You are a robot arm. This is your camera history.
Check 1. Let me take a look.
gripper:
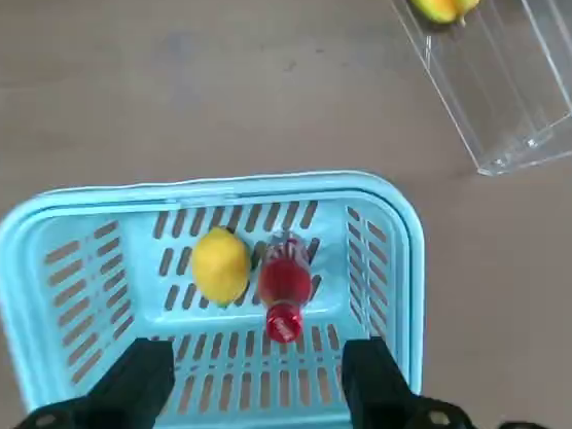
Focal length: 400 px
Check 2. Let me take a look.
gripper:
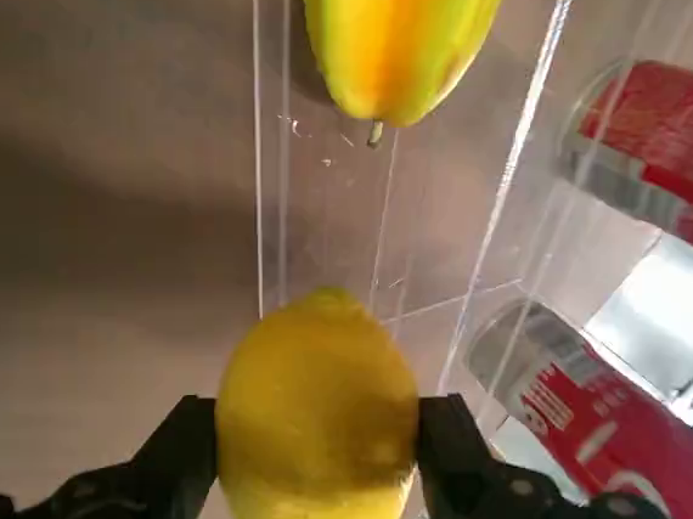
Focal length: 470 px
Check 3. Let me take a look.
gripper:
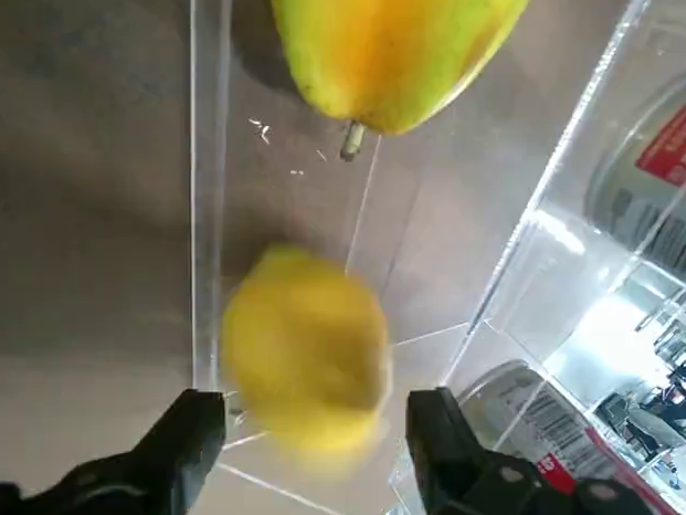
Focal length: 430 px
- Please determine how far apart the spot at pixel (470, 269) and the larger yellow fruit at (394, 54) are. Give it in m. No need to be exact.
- ~0.19 metres.
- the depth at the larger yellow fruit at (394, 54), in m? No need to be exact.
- ~0.09 metres.
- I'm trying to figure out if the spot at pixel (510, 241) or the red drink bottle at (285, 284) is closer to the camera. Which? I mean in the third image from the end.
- The red drink bottle at (285, 284).
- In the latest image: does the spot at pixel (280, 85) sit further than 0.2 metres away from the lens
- No.
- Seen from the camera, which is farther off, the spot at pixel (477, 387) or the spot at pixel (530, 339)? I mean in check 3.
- The spot at pixel (530, 339).
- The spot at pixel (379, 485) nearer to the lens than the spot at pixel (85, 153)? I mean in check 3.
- No.
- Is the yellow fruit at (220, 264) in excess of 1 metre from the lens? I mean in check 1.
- No.
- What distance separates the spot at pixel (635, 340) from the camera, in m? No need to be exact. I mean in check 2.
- ~2.71 metres.
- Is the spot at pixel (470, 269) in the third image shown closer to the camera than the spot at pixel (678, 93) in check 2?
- No.
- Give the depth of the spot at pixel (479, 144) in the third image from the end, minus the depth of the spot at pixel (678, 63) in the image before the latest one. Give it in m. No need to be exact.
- 0.13 metres.
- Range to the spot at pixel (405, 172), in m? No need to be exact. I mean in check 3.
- ~0.19 metres.
